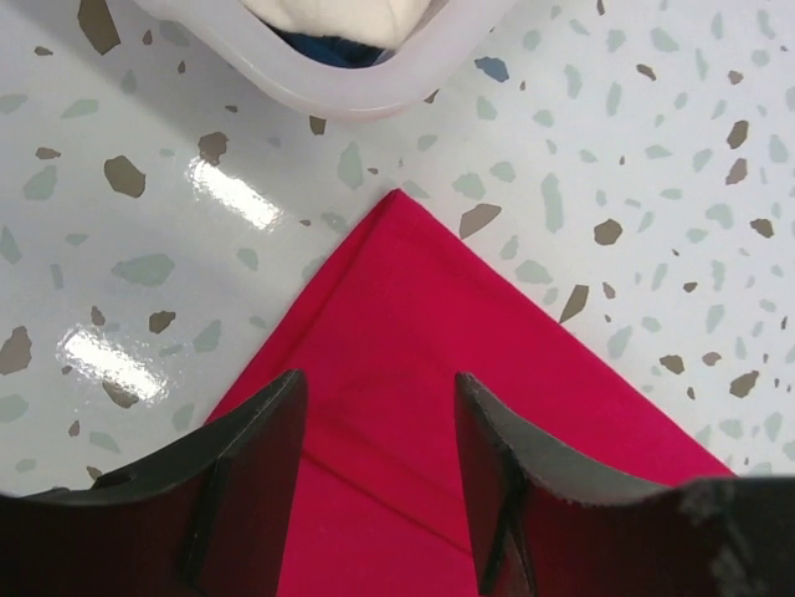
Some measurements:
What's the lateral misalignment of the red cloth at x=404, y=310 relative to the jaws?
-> Right: 8mm
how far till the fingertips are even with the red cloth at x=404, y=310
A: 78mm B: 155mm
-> A
